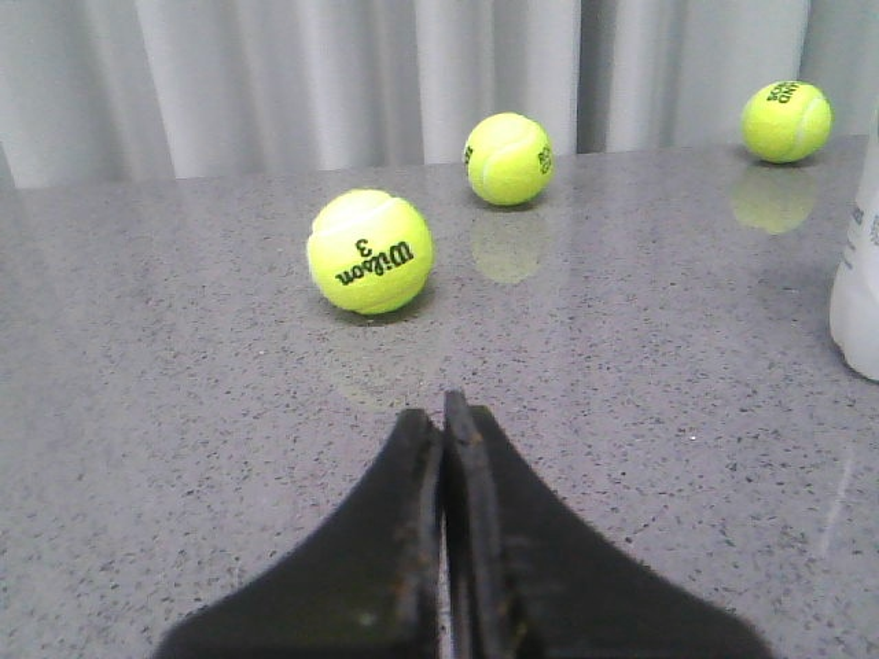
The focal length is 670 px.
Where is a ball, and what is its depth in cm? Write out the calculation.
Position in the image: (371, 243)
Edge pixels: (310, 236), (430, 267)
Size in the image = sqrt((430 - 310)^2 + (267 - 236)^2) = 124 px
True size ≈ 6.5 cm
Distance = focal length * true size / size in the image = 670 * 6.5 / 124 = 35.1 cm
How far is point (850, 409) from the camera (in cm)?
28.1
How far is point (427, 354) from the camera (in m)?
0.34
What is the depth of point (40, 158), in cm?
61.1
